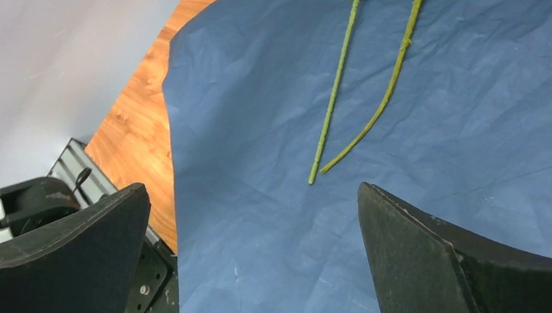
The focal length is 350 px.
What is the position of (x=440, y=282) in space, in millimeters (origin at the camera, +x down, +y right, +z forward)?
(30, 38, 86)

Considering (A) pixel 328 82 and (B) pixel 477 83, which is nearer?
(B) pixel 477 83

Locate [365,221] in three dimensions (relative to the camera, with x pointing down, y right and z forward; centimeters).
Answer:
(2.5, 3.5, 14.0)

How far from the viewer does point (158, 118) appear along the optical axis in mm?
526

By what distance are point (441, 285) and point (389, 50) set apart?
0.314m

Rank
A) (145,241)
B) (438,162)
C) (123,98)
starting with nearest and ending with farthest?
(438,162)
(145,241)
(123,98)

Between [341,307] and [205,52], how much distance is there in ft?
1.218

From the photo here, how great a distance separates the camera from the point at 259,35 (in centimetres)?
46.4

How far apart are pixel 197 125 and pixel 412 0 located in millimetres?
284

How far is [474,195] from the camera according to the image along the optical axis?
0.894 feet

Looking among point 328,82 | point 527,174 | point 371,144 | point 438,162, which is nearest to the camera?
point 527,174

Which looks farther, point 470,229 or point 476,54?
point 476,54

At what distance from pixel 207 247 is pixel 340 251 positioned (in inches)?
5.54

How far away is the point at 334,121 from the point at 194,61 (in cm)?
24.3

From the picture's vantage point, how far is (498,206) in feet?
0.858

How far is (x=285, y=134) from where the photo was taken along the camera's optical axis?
389 millimetres

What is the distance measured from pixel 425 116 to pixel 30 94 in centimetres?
61.0

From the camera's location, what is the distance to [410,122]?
32.1 centimetres

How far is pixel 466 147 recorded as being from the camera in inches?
11.36

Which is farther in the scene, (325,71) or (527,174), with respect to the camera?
(325,71)

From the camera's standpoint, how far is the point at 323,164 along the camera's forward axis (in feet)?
1.153

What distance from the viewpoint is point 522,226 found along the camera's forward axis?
250 millimetres

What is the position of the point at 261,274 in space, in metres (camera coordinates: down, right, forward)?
(0.111, -0.014, 0.334)
